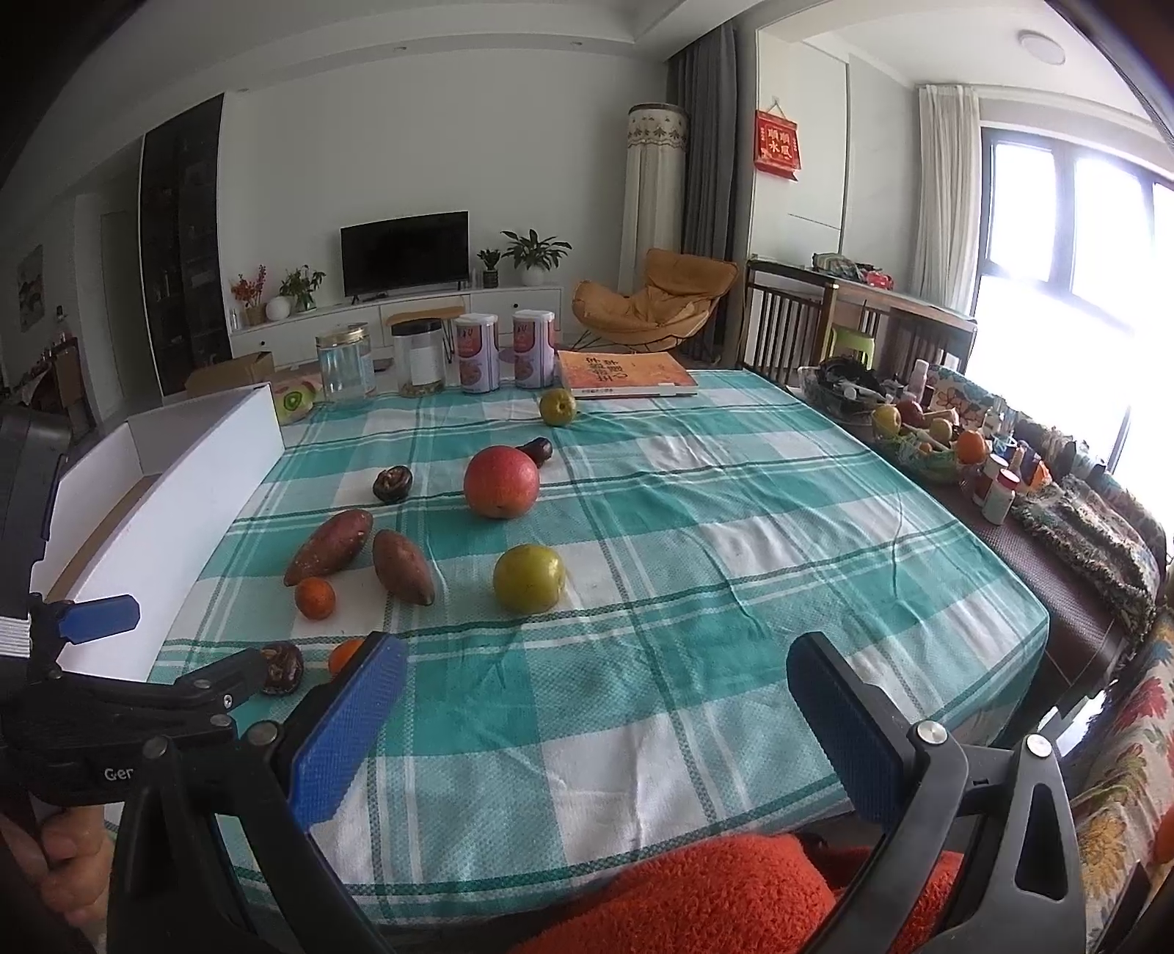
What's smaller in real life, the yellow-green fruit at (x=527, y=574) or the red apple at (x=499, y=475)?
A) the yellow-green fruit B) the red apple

A)

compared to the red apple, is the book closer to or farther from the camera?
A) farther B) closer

A)

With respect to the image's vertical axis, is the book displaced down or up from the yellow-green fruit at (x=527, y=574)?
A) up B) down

A)

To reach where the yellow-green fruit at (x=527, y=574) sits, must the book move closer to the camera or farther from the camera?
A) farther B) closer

B)

